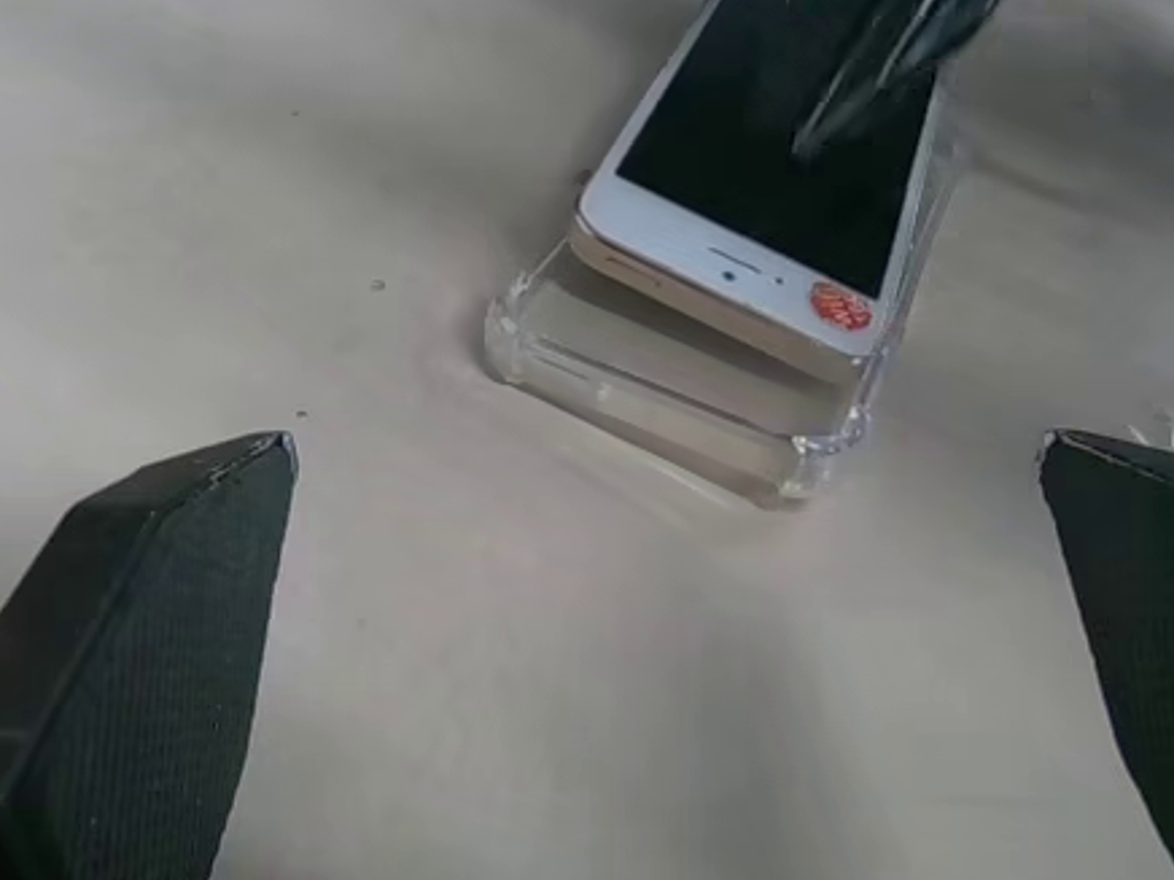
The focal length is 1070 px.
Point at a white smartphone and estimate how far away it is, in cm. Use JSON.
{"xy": [771, 248], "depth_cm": 17.2}
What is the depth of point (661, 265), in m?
0.164
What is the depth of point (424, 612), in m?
0.127
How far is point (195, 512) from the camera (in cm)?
7.8
